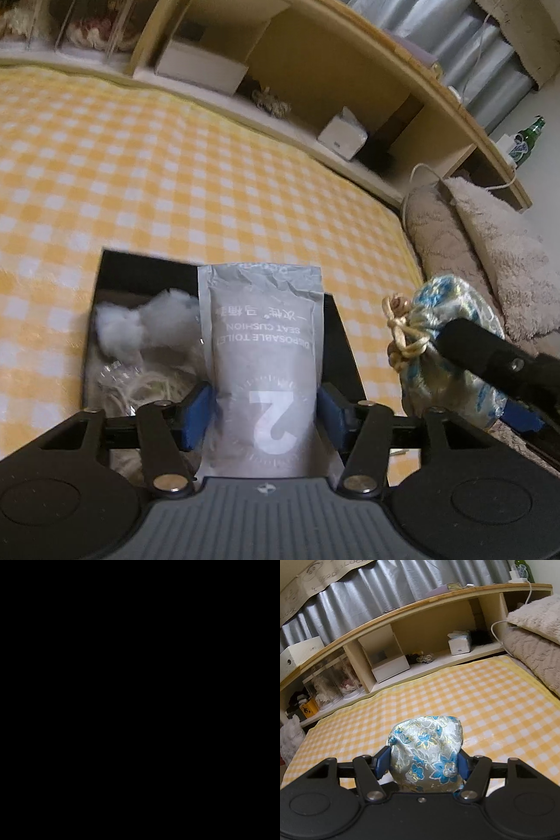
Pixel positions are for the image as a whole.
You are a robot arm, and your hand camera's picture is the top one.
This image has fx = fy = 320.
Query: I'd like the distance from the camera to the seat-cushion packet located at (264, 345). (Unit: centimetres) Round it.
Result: ~12 centimetres
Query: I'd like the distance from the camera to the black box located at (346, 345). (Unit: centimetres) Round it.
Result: ~26 centimetres
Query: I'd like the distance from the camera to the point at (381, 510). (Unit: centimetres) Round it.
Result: ~5 centimetres
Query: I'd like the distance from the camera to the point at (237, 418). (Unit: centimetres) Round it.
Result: ~11 centimetres
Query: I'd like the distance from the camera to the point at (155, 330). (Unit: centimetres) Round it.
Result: ~21 centimetres
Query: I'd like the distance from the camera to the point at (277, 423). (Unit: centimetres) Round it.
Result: ~11 centimetres
